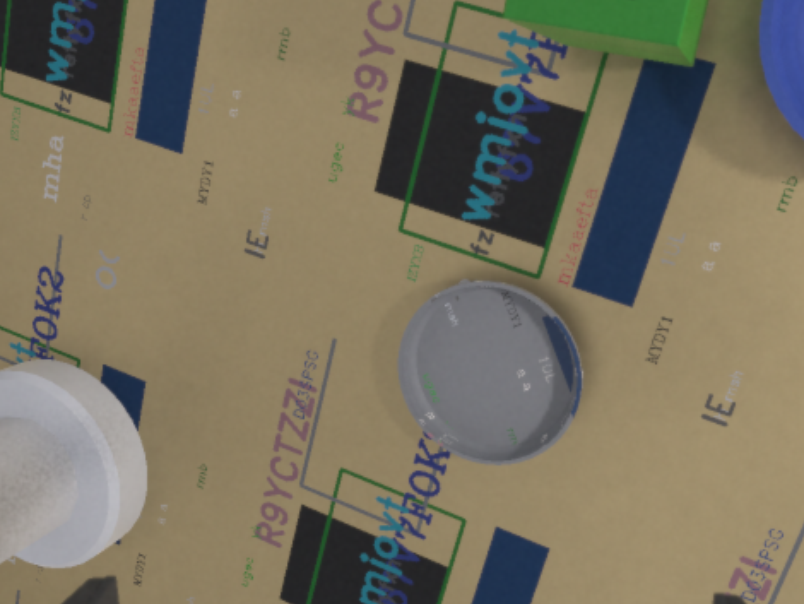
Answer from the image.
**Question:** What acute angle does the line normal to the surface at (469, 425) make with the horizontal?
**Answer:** 90°

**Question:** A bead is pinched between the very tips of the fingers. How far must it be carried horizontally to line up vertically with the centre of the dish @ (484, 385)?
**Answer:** 36 millimetres

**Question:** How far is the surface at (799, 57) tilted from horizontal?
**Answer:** 48°

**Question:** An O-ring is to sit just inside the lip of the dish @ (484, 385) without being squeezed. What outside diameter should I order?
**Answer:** 64 millimetres

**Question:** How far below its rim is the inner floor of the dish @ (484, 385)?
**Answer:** 8 millimetres

